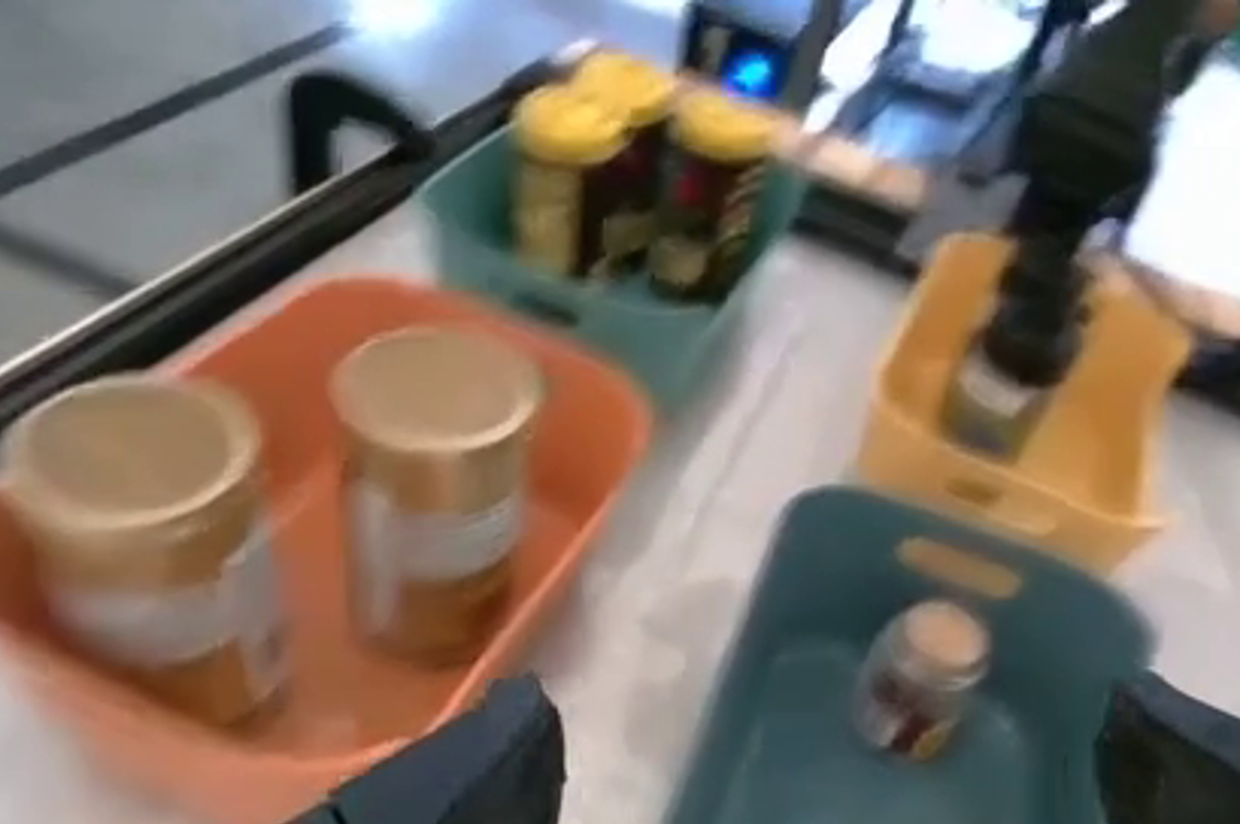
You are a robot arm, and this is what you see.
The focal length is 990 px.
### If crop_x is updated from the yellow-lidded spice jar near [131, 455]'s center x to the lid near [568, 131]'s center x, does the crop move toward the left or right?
right

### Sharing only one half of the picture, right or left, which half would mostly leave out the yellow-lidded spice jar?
right

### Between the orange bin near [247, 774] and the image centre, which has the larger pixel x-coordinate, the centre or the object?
the centre

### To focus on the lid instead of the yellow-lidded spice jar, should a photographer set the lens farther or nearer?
farther

